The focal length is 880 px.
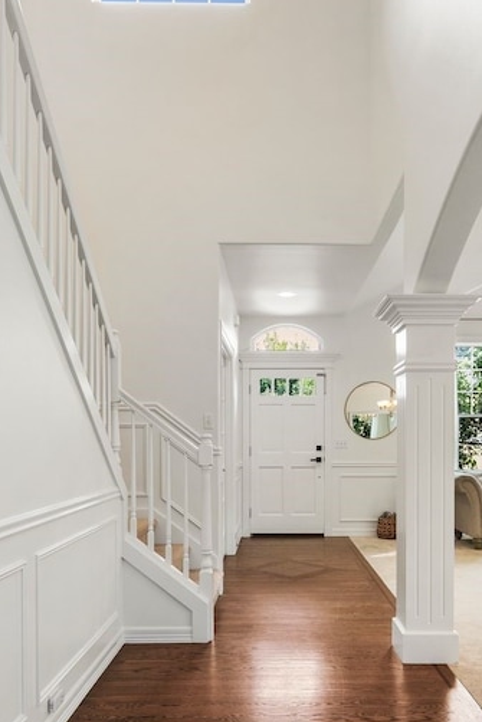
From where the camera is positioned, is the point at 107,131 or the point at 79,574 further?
the point at 107,131

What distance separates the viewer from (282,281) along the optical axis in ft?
26.1

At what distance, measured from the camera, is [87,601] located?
4172 millimetres

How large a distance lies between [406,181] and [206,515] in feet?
7.43

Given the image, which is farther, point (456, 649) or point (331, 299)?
point (331, 299)

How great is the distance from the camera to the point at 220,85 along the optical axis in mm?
6485

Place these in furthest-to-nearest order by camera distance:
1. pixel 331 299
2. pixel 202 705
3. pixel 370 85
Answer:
pixel 331 299 > pixel 370 85 > pixel 202 705

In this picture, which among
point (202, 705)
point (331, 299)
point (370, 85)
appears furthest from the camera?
point (331, 299)

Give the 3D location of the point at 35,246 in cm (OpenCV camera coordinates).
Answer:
(-76, -43, 326)

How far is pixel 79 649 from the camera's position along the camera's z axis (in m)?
3.99

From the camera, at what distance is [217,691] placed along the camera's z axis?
418 cm

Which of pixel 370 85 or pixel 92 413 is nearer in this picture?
pixel 92 413

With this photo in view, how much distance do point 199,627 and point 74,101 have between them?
153 inches

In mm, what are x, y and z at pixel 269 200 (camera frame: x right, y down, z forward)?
(214, -1196, 6417)

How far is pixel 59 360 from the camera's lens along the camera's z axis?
12.1 ft

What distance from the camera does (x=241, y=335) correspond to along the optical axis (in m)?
10.1

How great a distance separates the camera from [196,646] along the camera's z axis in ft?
16.3

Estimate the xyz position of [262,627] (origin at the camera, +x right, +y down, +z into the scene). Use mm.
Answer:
(137, 1598, 5469)

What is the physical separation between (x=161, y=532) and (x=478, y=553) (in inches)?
154

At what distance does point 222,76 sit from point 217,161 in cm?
67

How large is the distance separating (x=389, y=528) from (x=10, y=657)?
276 inches

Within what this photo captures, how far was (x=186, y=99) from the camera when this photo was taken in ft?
21.3

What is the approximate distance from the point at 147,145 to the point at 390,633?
149 inches
